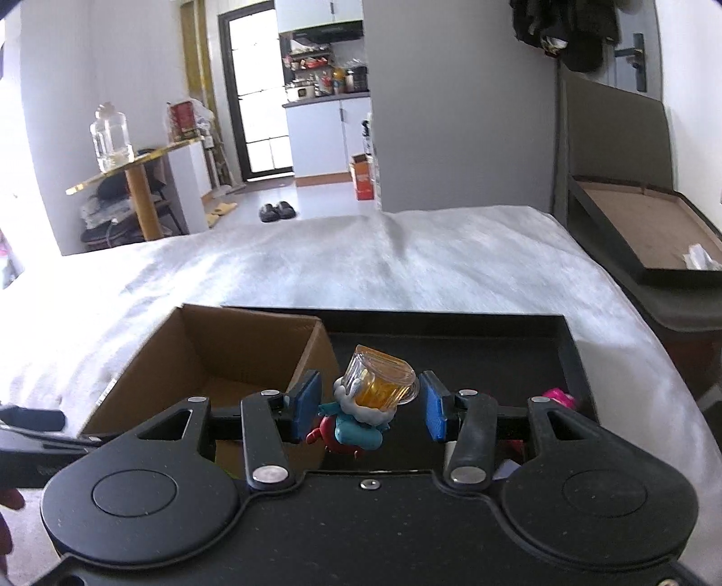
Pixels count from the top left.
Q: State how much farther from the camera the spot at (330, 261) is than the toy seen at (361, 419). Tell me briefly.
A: About 0.42 m further away.
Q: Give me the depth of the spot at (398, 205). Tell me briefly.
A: The camera is 1.55 m from the spot at (398, 205).
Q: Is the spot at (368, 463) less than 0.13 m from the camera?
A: nope
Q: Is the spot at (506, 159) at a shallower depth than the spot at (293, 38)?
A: yep
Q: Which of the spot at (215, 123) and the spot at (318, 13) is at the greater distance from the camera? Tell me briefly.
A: The spot at (215, 123), by depth.
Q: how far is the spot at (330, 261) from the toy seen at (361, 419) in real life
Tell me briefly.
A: Somewhere around 0.44 m.
